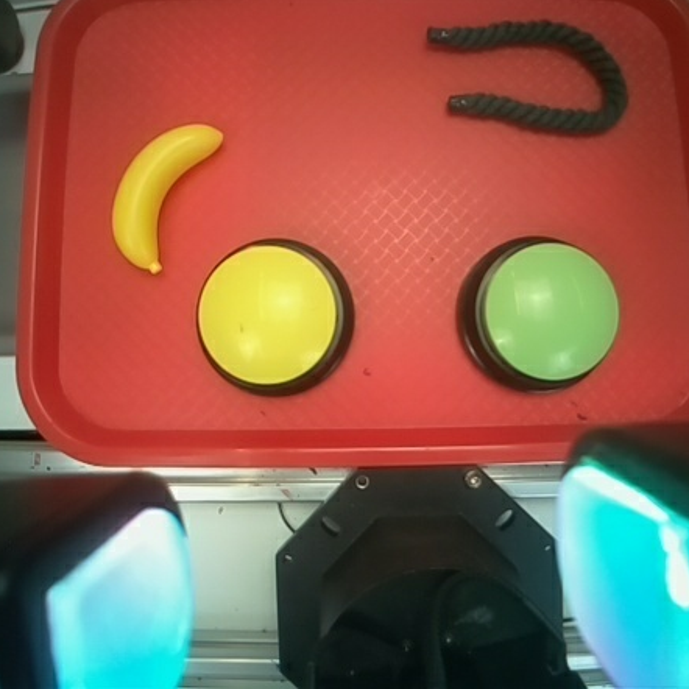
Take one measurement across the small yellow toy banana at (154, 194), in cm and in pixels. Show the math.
Actual size ≈ 8.2 cm
Endpoints: (124, 258), (188, 124)
Size in the image = √((188 - 124)² + (258 - 124)²) = 148 px
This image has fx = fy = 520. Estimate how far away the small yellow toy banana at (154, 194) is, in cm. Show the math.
Depth = focal length · actual size / size in the image = 520 · 8.2 / 148 = 28.8 cm
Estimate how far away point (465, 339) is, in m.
0.289
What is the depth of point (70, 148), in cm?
30.1
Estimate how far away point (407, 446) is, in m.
0.276
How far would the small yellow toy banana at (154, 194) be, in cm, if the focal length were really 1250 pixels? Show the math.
Depth = focal length · actual size / size in the image = 1250 · 8.2 / 148 = 69.3 cm
